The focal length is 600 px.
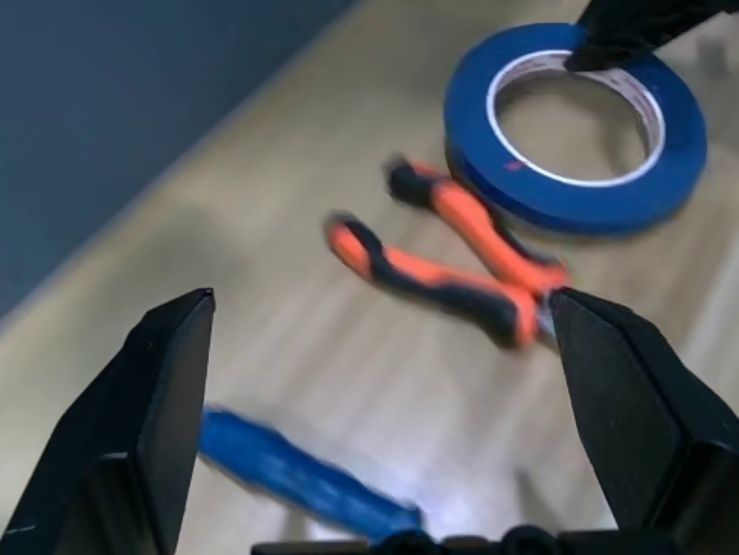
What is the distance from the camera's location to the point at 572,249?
0.28 meters

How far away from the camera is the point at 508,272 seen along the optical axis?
0.26 m

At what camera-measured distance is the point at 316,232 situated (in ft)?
0.91

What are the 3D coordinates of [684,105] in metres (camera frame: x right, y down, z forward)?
(0.157, -0.085, 0.299)

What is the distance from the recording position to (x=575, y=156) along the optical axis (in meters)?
0.30

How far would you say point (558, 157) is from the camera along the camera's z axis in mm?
302

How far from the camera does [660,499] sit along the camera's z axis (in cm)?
8.7

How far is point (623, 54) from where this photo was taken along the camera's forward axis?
0.30 m

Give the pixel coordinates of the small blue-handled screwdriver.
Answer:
(299,476)

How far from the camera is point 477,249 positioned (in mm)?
264

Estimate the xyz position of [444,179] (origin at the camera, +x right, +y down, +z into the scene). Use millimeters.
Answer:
(35, -45, 280)

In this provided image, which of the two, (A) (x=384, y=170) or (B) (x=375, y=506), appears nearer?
(B) (x=375, y=506)

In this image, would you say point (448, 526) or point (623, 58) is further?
point (623, 58)

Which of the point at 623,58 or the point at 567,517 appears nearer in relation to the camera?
the point at 567,517

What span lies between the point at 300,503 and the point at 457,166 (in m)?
0.17

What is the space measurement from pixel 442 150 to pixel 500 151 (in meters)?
0.03

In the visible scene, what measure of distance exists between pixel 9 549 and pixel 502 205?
242 mm

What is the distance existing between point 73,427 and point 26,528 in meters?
0.02
